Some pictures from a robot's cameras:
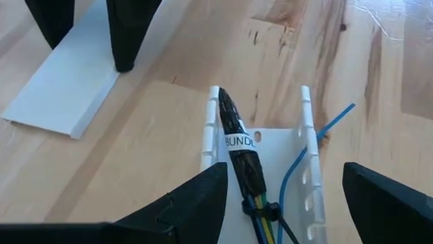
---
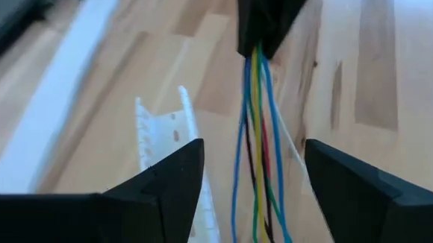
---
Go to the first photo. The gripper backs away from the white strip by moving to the right.
